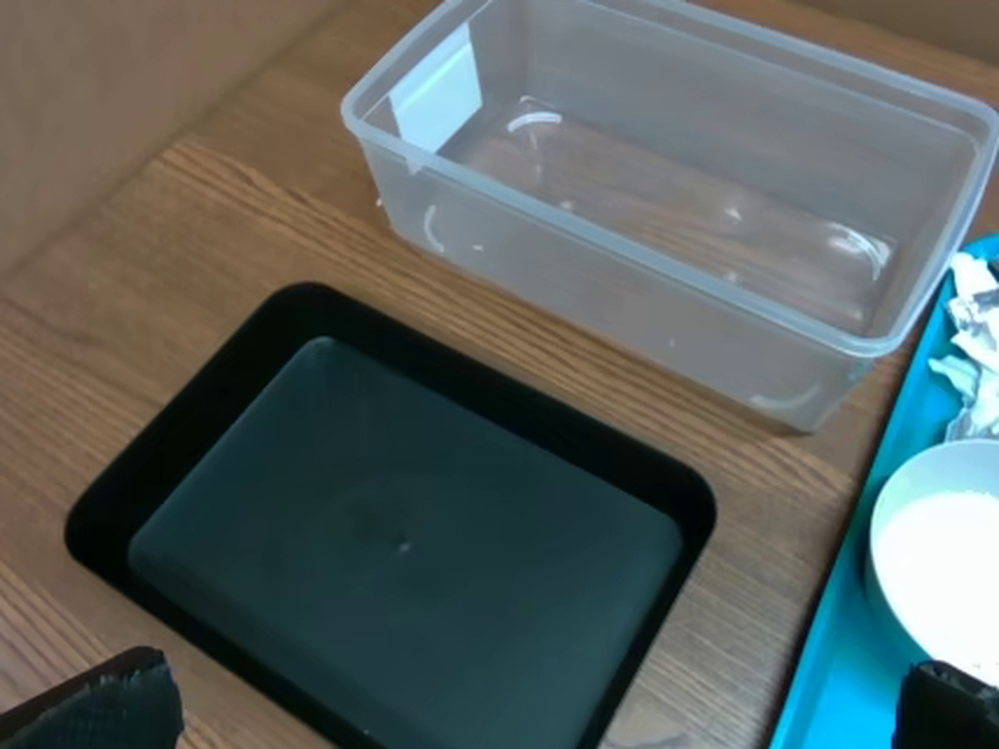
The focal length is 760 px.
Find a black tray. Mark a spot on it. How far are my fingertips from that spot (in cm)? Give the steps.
Where the fingertips would meet: at (532, 690), depth ≈ 9.5 cm
Black tray: at (409, 540), depth ≈ 39.1 cm
Ahead = object depth − fingertip depth = 39.1 − 9.5 = 29.6 cm
Right of the fingertips ≈ -6.6 cm
Down from the fingertips ≈ 2.7 cm
Distance = √(ahead² + right² + down²) = √(29.6² + (-6.6)² + 2.7²) = 30.4 cm
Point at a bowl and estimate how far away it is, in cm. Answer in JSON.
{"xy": [995, 467], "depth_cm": 36.1}
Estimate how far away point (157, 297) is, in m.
0.478
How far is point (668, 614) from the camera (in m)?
0.368
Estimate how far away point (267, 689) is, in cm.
35.6
